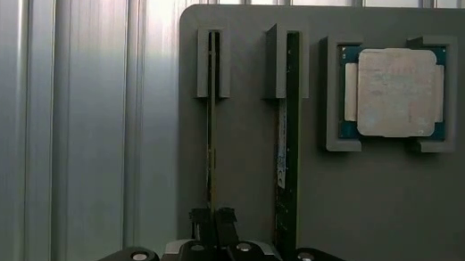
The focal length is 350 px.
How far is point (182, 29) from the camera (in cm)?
18.6
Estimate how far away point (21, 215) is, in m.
0.19
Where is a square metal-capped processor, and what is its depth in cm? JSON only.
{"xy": [395, 83], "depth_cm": 17.0}
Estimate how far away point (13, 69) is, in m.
0.19
